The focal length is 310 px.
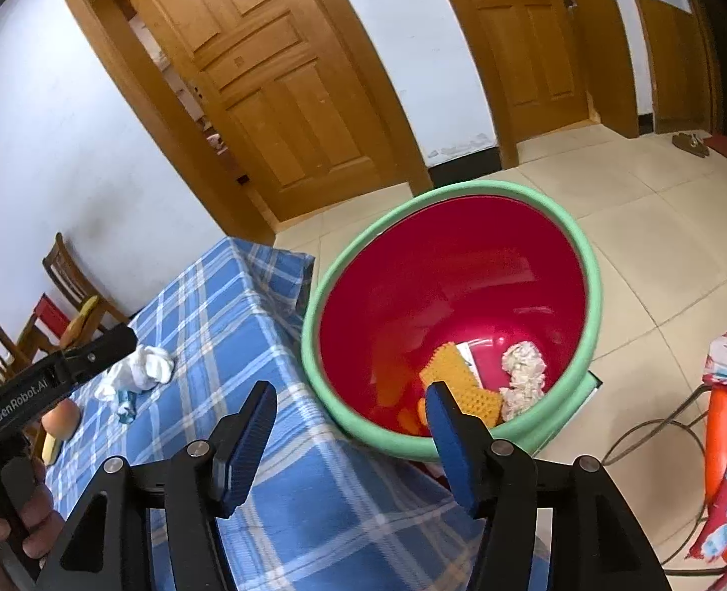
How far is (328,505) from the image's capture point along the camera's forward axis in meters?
0.132

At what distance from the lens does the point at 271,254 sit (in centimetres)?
52.9

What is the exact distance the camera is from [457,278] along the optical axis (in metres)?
0.366

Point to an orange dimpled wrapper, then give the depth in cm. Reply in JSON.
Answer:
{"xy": [462, 386], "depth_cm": 35.0}

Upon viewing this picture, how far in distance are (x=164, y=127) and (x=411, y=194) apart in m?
1.168

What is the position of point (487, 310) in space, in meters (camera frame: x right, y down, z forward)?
(0.170, 0.020, 0.402)

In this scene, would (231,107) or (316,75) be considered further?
(231,107)

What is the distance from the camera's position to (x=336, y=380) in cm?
24.9

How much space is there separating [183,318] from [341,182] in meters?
1.352

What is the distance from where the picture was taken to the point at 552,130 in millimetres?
1344

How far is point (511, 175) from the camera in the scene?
1197 millimetres

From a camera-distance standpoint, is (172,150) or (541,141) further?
(541,141)

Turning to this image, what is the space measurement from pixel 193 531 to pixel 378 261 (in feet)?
0.983

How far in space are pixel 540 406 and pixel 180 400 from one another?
11.15 inches

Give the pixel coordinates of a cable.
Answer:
(642, 440)

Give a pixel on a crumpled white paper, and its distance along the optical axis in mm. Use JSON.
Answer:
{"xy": [524, 369], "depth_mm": 348}

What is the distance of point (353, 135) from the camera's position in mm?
1345

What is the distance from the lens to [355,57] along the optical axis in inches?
35.63

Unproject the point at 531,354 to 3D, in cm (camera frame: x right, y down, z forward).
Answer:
(21.2, 7.2, 34.5)

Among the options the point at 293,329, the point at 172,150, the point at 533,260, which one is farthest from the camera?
the point at 172,150
